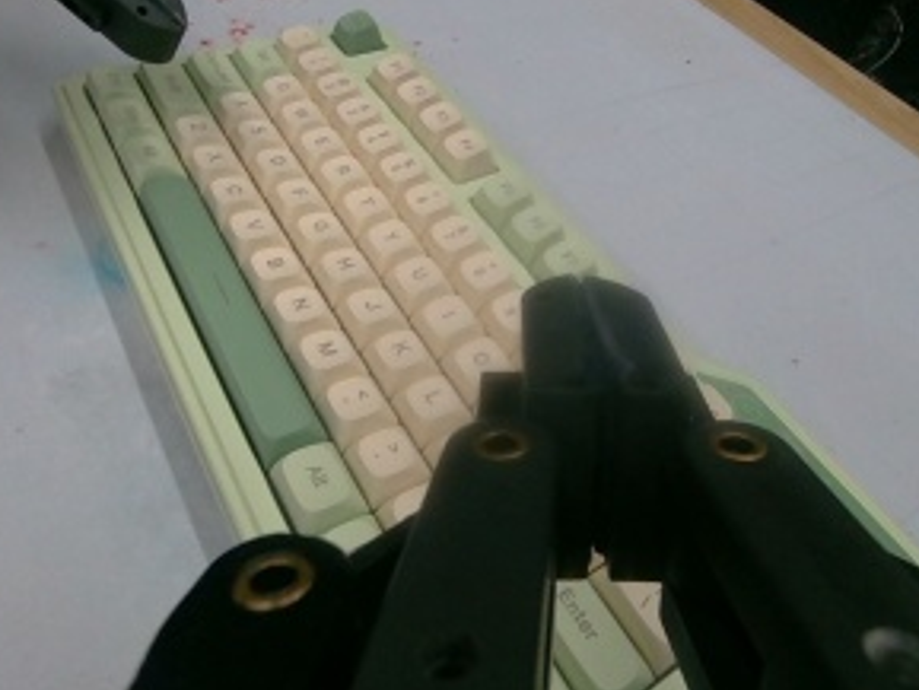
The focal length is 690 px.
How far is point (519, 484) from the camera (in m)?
0.068
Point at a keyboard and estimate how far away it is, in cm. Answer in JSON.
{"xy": [335, 230], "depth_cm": 22.9}
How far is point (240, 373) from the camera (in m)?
0.190
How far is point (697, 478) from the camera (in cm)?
7.0
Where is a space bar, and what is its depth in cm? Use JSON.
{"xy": [265, 389], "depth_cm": 18.9}
